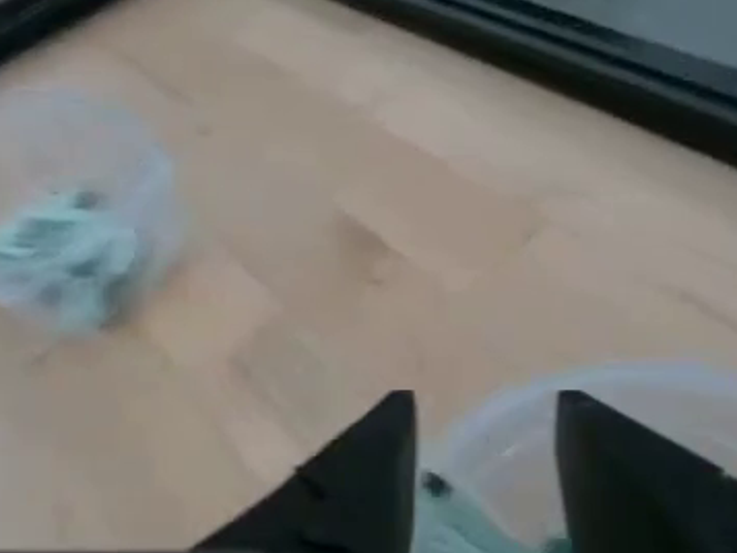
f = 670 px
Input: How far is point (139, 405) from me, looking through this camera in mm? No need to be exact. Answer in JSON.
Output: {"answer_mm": 253}
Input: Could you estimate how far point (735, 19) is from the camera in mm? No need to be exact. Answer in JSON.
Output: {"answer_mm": 1692}
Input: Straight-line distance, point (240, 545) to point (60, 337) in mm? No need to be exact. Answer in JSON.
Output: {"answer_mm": 261}
